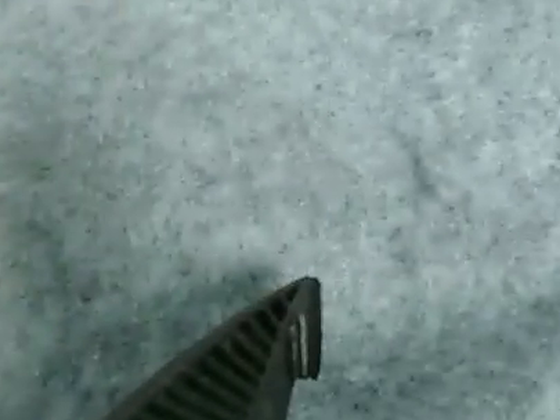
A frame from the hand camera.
depth at pixel (286, 97) (m) = 0.155
pixel (535, 25) camera depth (m) = 0.142
line length pixel (57, 379) to pixel (539, 47) (m) = 0.139
sensor-to-pixel (539, 47) distance (m) = 0.141
camera-to-pixel (295, 138) distance (m) = 0.153
est. distance pixel (343, 113) to pixel (295, 138) (m) = 0.013
3D dist pixel (535, 25) to pixel (286, 97) (m) = 0.063
pixel (57, 379) depth value (m) = 0.158
